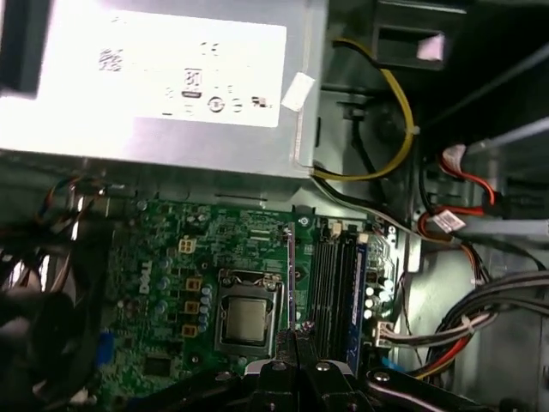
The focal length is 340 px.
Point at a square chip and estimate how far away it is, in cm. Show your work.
Position in the image: (246, 313)
Edge pixels: (244, 342), (248, 298)
Size in the image = sqrt((248 - 244)^2 + (342 - 298)^2) = 44 px
Real size: about 3.5 cm
Depth = focal length * real size / size in the image = 340 * 3.5 / 44 = 27.0 cm
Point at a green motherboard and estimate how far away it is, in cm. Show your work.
Position in the image: (190, 262)
Edge pixels: (115, 303), (307, 318)
Size in the image = sqrt((307 - 115)^2 + (318 - 303)^2) = 193 px
Real size: about 15.6 cm
Depth = focal length * real size / size in the image = 340 * 15.6 / 193 = 27.5 cm
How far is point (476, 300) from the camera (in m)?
0.227
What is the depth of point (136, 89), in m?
0.137
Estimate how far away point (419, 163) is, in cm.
28.6
